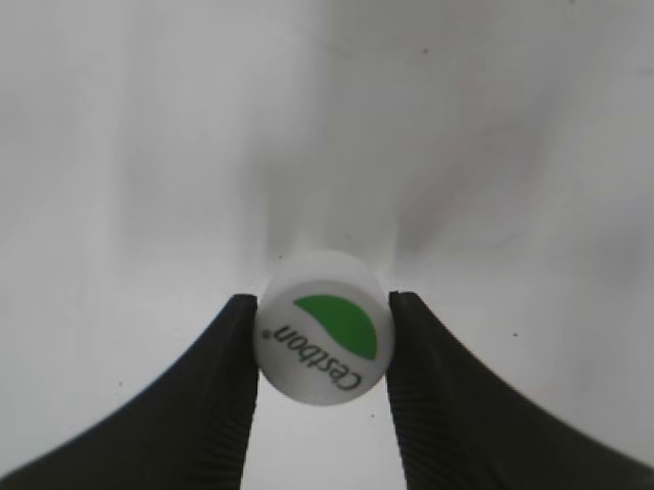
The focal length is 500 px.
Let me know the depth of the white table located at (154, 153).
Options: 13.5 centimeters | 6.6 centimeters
13.5 centimeters
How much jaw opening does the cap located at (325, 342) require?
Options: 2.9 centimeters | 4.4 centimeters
2.9 centimeters
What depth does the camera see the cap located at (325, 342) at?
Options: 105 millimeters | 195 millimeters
105 millimeters
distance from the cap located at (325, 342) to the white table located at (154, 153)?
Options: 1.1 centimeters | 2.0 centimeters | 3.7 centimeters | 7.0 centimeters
7.0 centimeters
